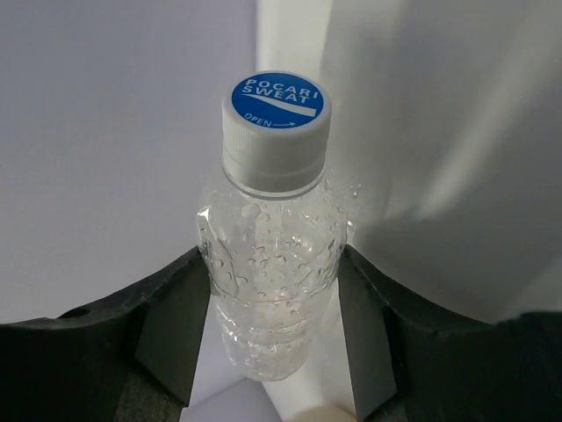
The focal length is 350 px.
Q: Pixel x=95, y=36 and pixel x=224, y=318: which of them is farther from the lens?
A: pixel x=224, y=318
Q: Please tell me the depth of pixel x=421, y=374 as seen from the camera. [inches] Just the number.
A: 2.2
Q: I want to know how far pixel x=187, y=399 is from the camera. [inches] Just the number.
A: 4.4
